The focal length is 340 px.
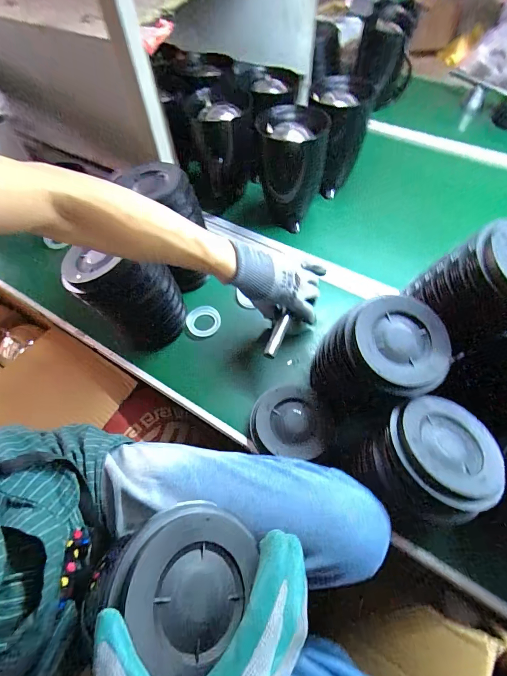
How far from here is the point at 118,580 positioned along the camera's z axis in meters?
0.23

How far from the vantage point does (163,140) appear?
2.272 ft

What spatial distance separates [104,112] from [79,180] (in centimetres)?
51.9

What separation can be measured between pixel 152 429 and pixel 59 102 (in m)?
0.74

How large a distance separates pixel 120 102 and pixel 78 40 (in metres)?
0.10

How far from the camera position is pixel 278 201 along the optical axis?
2.482ft

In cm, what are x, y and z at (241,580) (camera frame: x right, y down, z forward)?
(-0.9, 18.9, 26.2)

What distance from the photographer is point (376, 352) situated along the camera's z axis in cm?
37.8

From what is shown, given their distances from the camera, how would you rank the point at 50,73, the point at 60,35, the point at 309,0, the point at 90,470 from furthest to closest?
the point at 309,0 → the point at 50,73 → the point at 60,35 → the point at 90,470

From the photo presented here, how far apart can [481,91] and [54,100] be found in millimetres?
1079

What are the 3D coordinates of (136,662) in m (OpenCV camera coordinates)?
(-0.068, 0.189, 0.195)

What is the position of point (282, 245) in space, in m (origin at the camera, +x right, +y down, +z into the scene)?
(0.059, -0.190, 0.693)

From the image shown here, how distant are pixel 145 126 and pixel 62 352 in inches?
18.79

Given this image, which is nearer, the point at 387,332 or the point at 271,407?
the point at 387,332

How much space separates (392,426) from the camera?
371 mm

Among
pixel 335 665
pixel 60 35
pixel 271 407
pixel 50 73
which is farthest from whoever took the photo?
pixel 50 73

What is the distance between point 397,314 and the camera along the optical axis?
394mm

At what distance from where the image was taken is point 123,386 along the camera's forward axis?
578 mm

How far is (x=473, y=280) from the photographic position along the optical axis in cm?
39.3

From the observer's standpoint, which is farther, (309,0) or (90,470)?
(309,0)

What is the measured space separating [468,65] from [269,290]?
1759 millimetres

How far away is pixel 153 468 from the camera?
1.279 feet
